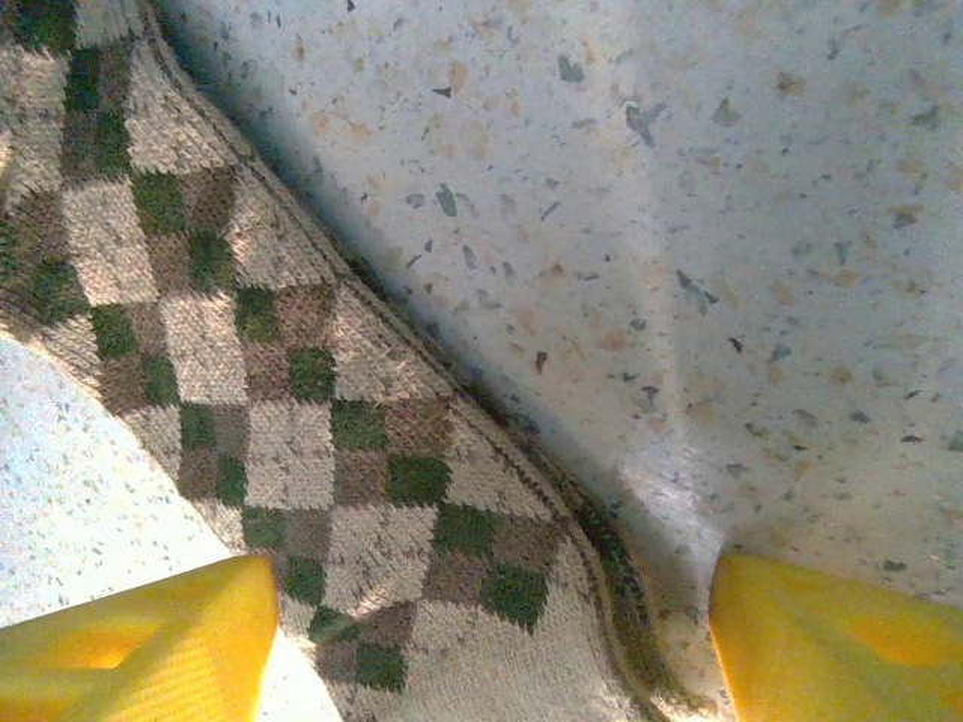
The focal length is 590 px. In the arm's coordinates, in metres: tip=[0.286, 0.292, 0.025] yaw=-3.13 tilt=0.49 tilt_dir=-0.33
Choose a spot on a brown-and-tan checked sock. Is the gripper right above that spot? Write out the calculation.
Brown-and-tan checked sock: pixel (459, 587)
Spot straight below the gripper: (510, 562)
Gap right in the image ≈ -0.010 m
Gap up in the image ≈ -0.008 m
Image right, in the arm's axes = (cos(yaw), sin(yaw)) = (cos(-3.13), sin(-3.13)) = (-1.000, -0.012)
Image up, in the arm's axes = (-sin(yaw), cos(yaw)) = (0.012, -1.000)
Move = gap right × image right + gap up × image up = -0.010 × (-1.000, -0.012) + (-0.008) × (0.012, -1.000) = (0.010, 0.008) m
New position = tip + move = (0.286, 0.292) + (0.010, 0.008) = (0.296, 0.300) m
Length of the move = √(0.010² + 0.008²) = 0.013 m
Lined up (within 0.02 m)? 0.013 < 0.02, so yes
